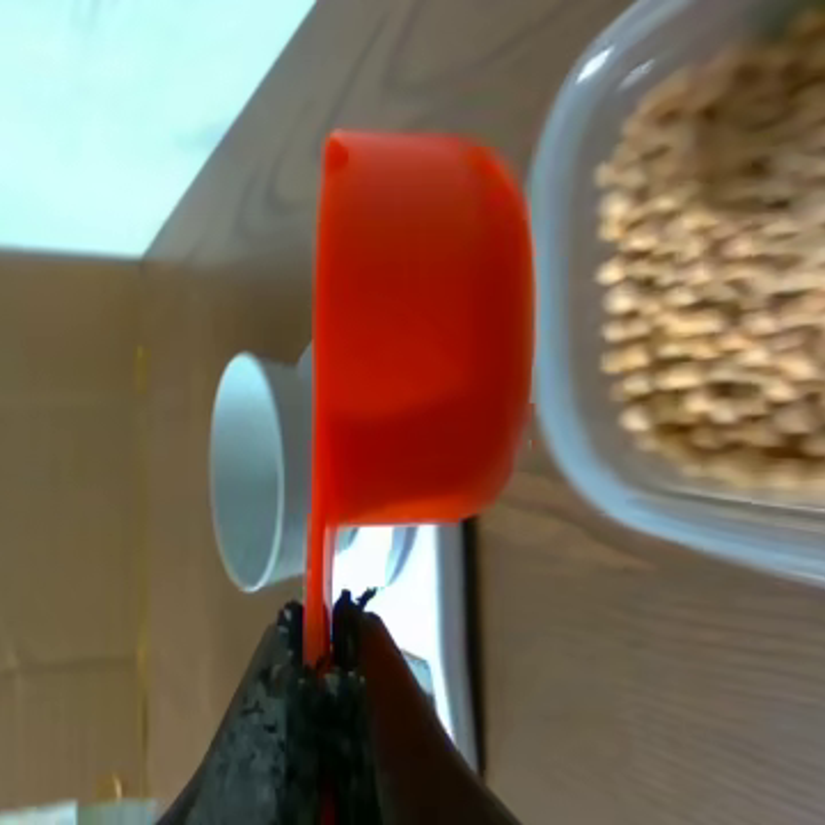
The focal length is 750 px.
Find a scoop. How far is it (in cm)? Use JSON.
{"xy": [420, 324], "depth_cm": 9.5}
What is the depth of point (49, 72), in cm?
60.0
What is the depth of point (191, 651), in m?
0.838
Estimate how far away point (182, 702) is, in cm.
88.7
